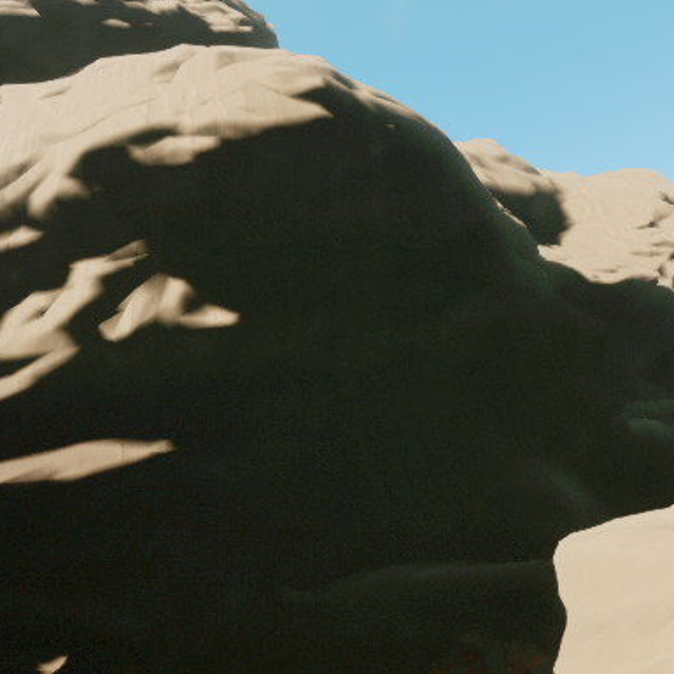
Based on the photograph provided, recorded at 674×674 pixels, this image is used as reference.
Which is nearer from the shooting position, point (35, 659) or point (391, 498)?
point (35, 659)

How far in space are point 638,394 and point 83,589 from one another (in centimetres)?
3737

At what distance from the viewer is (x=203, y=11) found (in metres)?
55.8

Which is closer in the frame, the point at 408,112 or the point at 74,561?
the point at 74,561

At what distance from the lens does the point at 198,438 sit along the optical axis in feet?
84.6

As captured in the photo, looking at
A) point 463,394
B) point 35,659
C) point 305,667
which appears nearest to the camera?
point 35,659

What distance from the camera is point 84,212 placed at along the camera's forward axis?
2755cm

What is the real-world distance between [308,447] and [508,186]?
171 feet

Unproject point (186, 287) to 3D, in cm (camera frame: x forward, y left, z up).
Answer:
(2654, 696, 240)

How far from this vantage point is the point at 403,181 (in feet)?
117

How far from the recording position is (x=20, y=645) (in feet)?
65.6

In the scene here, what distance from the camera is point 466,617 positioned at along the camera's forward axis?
2956 cm

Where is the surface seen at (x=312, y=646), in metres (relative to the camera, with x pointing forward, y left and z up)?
(25.64, 0.93, -13.00)

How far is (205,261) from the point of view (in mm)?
27725

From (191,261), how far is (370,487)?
13859 millimetres

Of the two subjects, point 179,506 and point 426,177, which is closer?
point 179,506

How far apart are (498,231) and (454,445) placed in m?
16.8

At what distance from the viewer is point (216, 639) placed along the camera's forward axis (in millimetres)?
23430

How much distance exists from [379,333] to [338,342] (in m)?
3.40

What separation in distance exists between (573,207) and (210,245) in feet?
182

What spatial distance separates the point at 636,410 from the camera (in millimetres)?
37769

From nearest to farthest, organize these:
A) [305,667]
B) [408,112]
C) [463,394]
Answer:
1. [305,667]
2. [463,394]
3. [408,112]

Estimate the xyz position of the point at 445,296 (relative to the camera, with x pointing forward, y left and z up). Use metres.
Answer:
(34.58, -6.85, 2.61)
